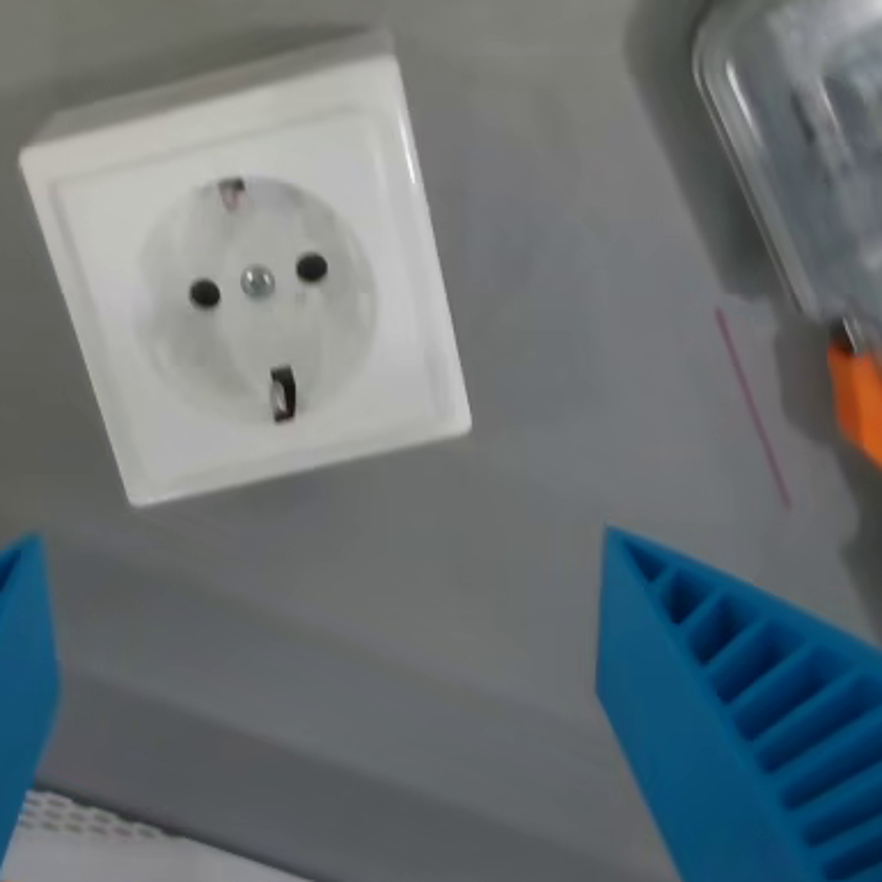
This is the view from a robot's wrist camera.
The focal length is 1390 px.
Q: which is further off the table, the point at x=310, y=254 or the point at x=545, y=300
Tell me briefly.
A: The one that's higher is the point at x=310, y=254.
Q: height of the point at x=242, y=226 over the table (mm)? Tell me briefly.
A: The point at x=242, y=226 is 33 mm above the table.
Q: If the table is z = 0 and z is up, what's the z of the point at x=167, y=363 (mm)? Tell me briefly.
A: Relative to the table, the height of the point at x=167, y=363 is 45 mm.
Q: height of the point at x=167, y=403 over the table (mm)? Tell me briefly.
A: The point at x=167, y=403 is 49 mm above the table.
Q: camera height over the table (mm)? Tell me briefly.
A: The lens's height over the table is 267 mm.
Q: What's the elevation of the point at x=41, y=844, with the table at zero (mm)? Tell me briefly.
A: The point at x=41, y=844 is 21 mm above the table.
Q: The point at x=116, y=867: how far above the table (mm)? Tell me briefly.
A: Measured up from the table, the point at x=116, y=867 is at 20 mm.
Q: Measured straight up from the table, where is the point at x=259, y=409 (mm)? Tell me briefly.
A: The point at x=259, y=409 is 45 mm above the table.
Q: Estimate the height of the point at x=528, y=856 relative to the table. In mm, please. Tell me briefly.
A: Measured up from the table, the point at x=528, y=856 is at 0 mm.
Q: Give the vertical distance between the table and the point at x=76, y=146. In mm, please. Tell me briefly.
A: Relative to the table, the height of the point at x=76, y=146 is 46 mm.
